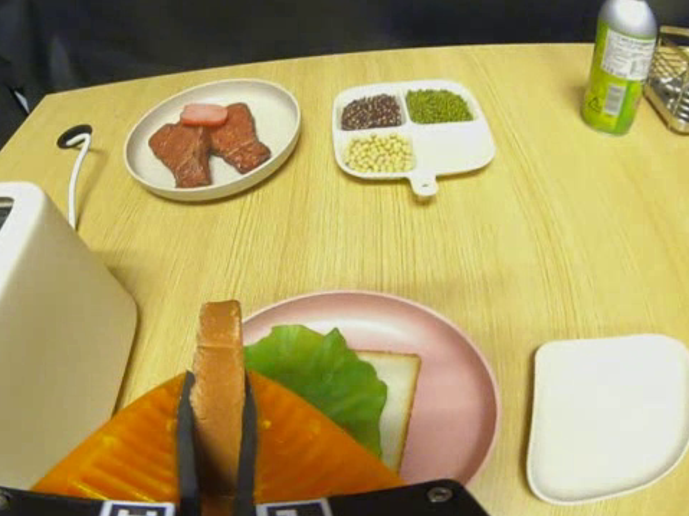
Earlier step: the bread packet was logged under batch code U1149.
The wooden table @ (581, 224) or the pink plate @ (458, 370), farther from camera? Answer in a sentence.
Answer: Seen from the camera, of the wooden table @ (581, 224) and the pink plate @ (458, 370) the further one is the wooden table.
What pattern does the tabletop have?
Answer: Light wood grain
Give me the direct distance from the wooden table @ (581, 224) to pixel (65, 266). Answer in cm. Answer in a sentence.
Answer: Between the wooden table @ (581, 224) and pixel (65, 266), the distance is 39.5 centimeters.
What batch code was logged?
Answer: U1149
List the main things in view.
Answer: Plates, bread, lettuce, meat, divided tray, spray can, white appliance, gripper
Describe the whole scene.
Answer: A gripper with orange fingers holds a slice of bread over a pink plate that has lettuce and another slice on it. Farther back on the table are a plate of meat, a divided tray of beans or grains, and a green can. A white appliance stands on the left and an empty white dish sits on the right.
